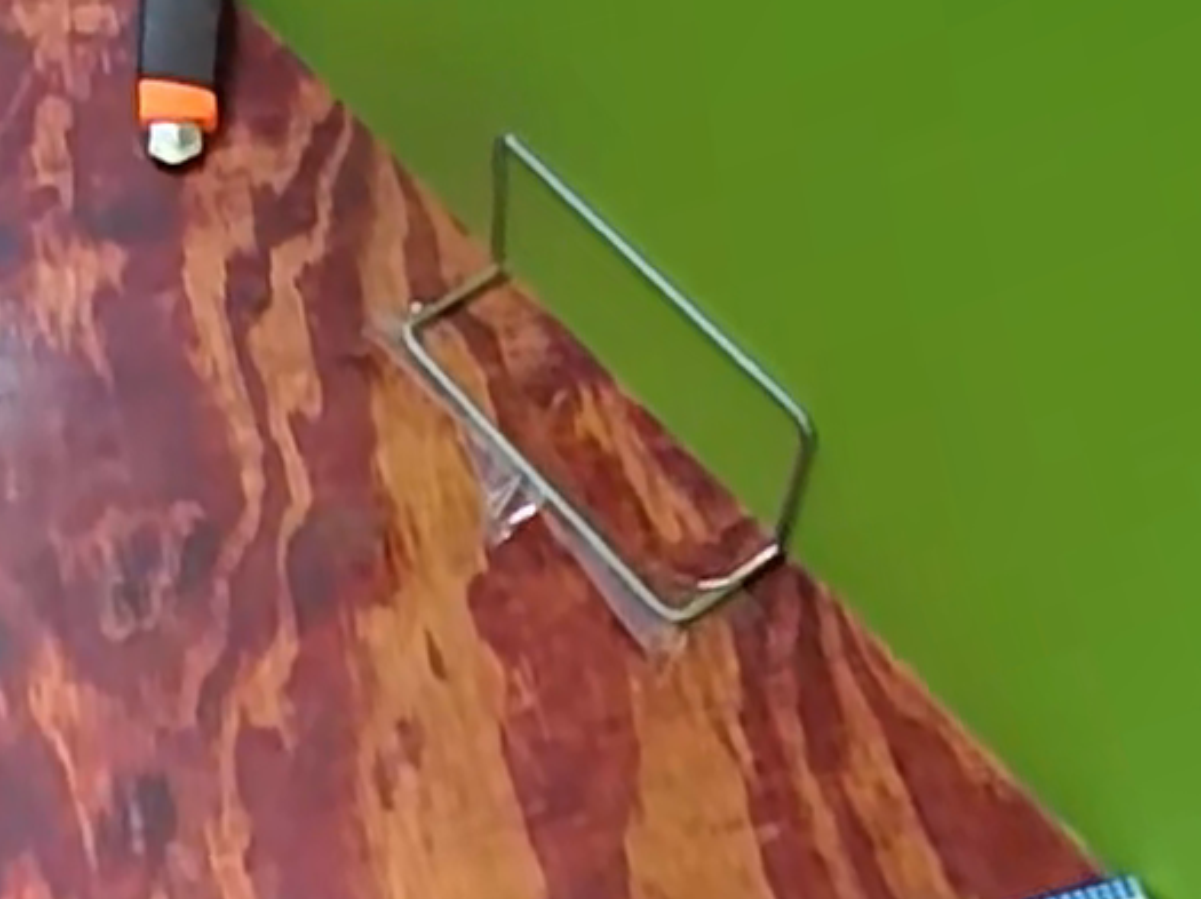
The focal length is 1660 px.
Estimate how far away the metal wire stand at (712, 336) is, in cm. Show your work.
Edges: (502, 135), (684, 628)
Actual size ≈ 16.8 cm
Size in the image = √((684 - 502)² + (628 - 135)²) = 526 px
Depth = focal length · actual size / size in the image = 1660 · 16.8 / 526 = 53.0 cm
